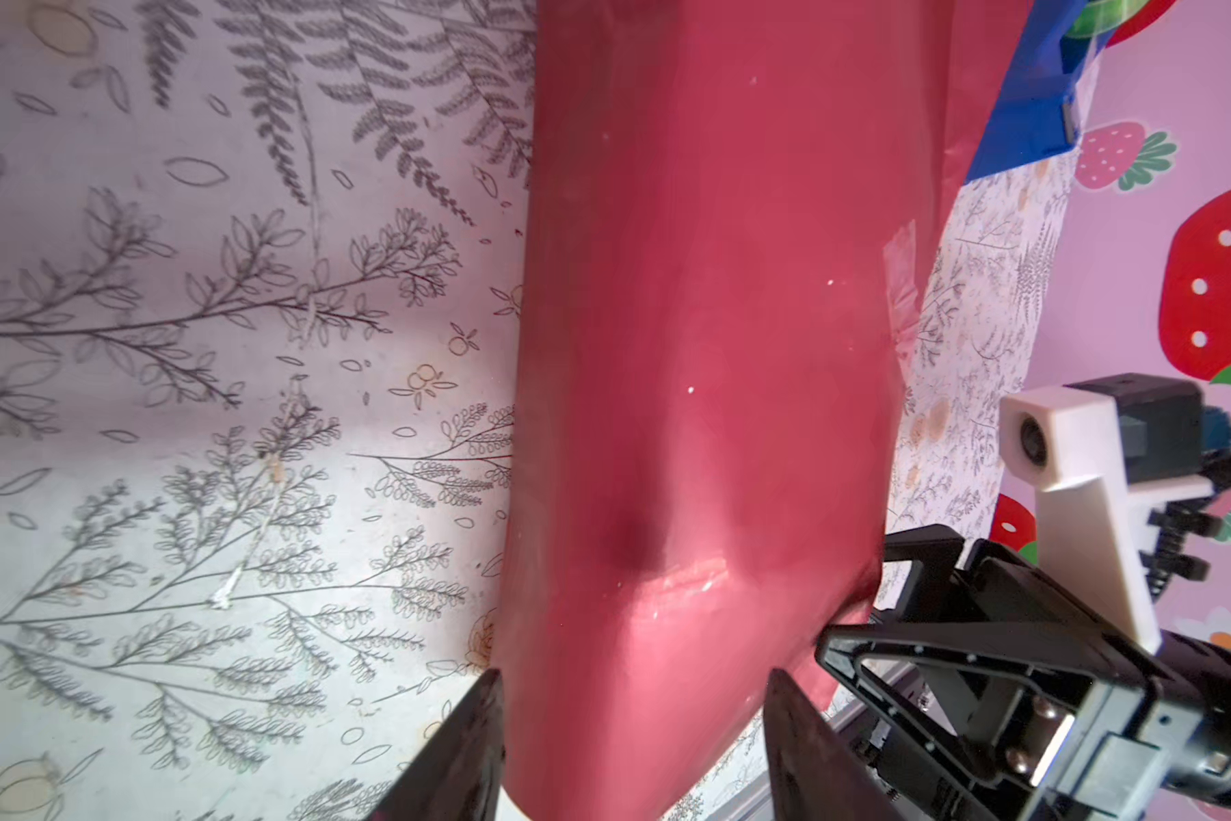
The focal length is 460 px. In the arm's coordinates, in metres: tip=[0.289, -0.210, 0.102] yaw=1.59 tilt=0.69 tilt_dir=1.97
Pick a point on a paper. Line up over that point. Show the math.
Paper: at (710, 356)
Spot straight below the gripper: (474, 532)
Gap right in the picture ≈ 0.035 m
Gap up in the picture ≈ 0.062 m
Picture right, in the arm's axes = (cos(yaw), sin(yaw)) = (cos(1.59), sin(1.59)) = (-0.019, 1.000)
Picture up, in the arm's axes = (-sin(yaw), cos(yaw)) = (-1.000, -0.019)
Move = gap right * picture right + gap up * picture up = 0.035 * (-0.019, 1.000) + 0.062 * (-1.000, -0.019) = (-0.063, 0.034) m
New position = tip + move = (0.289, -0.210) + (-0.063, 0.034) = (0.226, -0.176) m
Distance to move = sqrt((-0.063)^2 + 0.034^2) = 0.072 m
Lined up before the move (within 0.02 m)? 0.072 >= 0.02, so no
